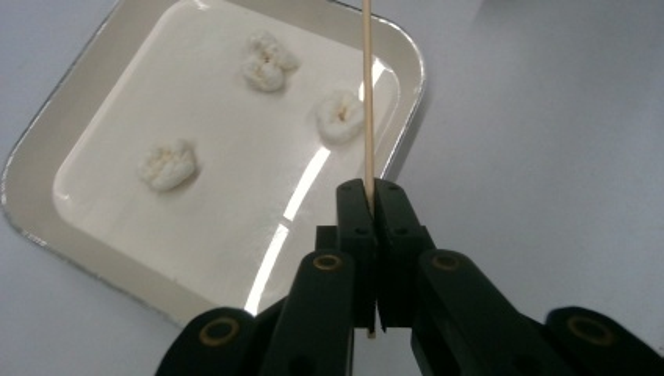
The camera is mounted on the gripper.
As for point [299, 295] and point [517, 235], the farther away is point [517, 235].
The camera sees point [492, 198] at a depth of 14.8 cm.
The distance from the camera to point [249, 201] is 15.2 cm.
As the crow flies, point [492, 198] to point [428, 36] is 8.5 cm.
